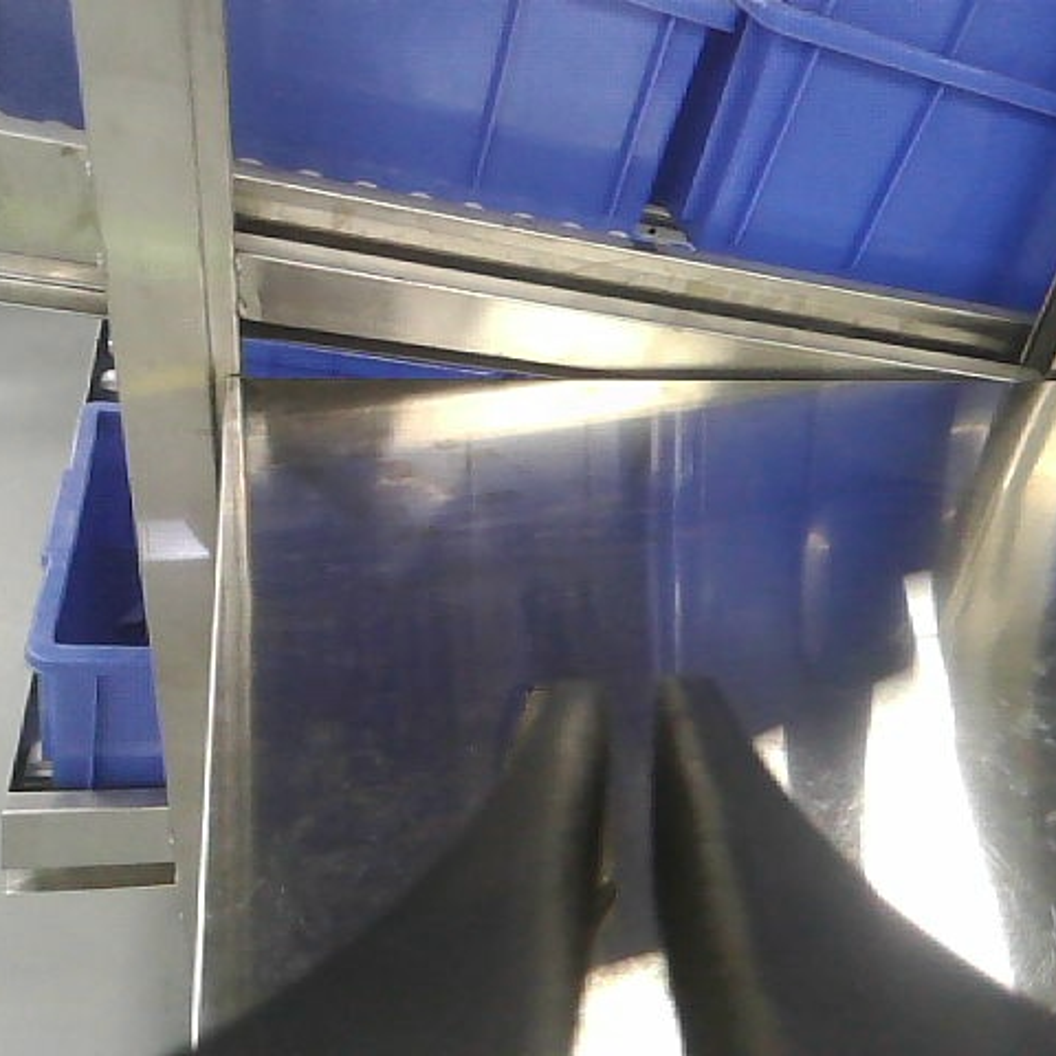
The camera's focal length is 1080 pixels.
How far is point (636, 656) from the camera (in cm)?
48.0
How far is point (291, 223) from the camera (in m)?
0.636
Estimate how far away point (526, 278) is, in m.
0.697
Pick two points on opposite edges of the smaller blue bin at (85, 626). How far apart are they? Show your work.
Physical size ≈ 26.9 cm
Opposite edges: (66, 476), (106, 785)
Apparent size = √((106 − 66)² + (785 − 476)²) = 312 px
